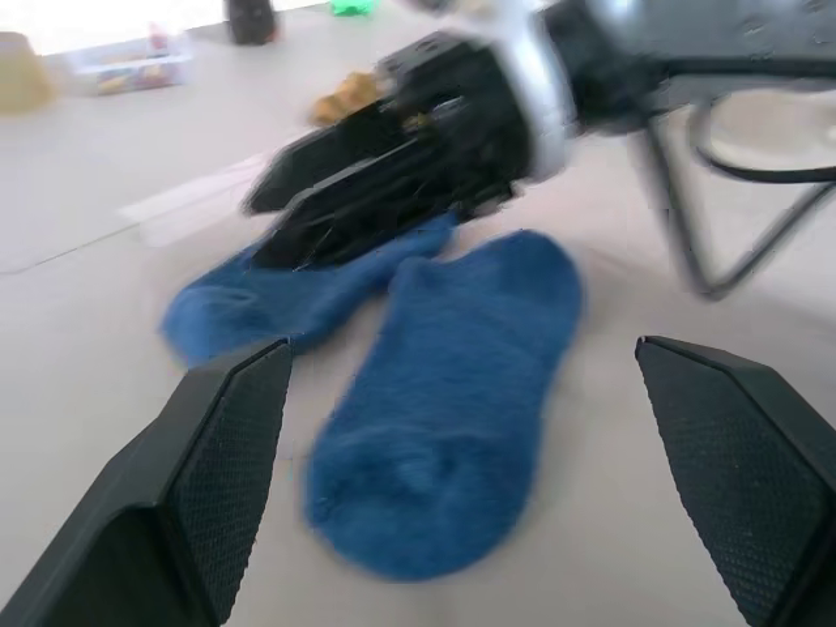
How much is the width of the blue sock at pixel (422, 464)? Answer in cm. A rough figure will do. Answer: Looks like 7 cm.
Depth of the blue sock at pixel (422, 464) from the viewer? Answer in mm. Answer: The camera is 165 mm from the blue sock at pixel (422, 464).
